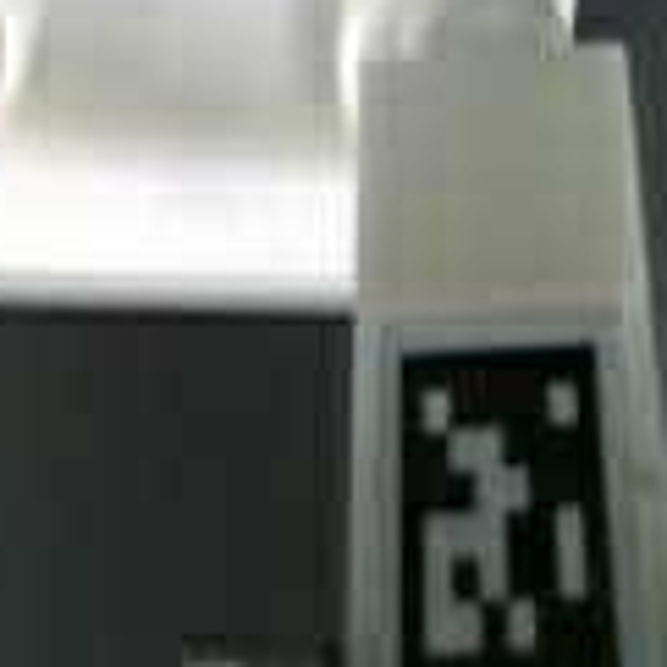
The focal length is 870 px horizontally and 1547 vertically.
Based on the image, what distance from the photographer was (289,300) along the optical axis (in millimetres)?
302

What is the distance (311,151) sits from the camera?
249 mm

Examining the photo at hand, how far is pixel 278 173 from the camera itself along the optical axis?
0.25 meters

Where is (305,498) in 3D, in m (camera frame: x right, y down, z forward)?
(-0.010, 0.035, 0.338)

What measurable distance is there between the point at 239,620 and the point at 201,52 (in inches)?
5.92

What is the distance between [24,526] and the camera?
342 mm

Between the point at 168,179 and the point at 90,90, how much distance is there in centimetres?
2.7

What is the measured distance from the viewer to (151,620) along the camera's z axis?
0.36 m

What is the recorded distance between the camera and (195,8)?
0.26 metres

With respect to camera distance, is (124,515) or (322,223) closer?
(322,223)

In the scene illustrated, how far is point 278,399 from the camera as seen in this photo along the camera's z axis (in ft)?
1.05

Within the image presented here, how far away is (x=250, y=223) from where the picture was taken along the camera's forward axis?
0.836 ft

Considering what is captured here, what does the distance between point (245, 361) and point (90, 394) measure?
0.174 feet

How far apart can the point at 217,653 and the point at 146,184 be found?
0.506 ft

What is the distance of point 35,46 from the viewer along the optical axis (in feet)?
0.85

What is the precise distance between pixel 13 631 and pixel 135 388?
90 mm

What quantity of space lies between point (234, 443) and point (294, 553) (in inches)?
1.58

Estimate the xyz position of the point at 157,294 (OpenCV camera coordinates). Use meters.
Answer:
(-0.058, -0.007, 0.301)

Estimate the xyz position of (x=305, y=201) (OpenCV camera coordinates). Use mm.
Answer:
(-8, -21, 252)
